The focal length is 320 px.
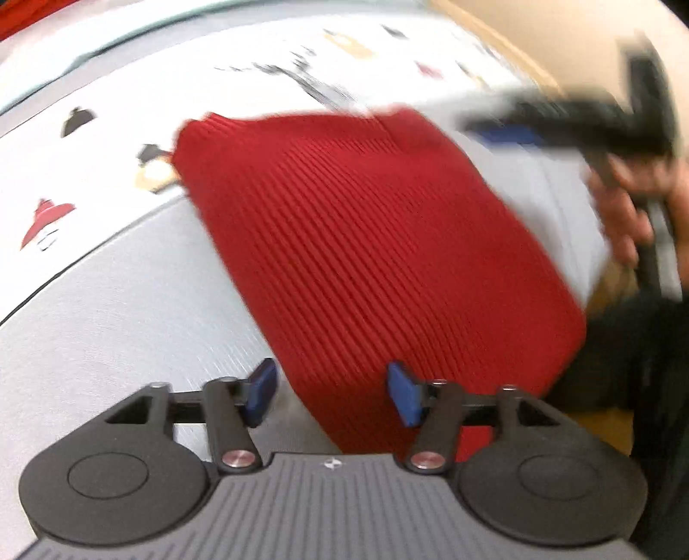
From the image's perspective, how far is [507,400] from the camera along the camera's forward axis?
0.269 feet

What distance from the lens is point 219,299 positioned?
0.23 m

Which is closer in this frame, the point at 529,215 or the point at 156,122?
the point at 156,122

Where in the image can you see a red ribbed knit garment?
(366, 241)

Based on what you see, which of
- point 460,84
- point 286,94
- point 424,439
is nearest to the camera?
point 424,439

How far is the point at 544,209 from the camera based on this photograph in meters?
0.35

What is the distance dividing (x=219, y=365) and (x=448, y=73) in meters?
0.56

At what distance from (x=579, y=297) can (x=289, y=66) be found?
0.48 m

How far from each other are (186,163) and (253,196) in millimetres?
76

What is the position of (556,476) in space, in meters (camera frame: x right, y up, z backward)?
(0.045, -0.039, -0.046)

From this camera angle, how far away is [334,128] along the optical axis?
23.0 cm

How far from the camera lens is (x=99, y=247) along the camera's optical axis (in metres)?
0.22

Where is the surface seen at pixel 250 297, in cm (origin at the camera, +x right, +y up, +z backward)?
(-4.8, -0.6, -17.6)

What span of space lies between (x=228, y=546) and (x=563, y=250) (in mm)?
440

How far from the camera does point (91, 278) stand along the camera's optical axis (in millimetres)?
208

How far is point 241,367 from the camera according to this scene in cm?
21.4

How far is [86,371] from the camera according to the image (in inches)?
7.17

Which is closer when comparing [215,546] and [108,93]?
[215,546]
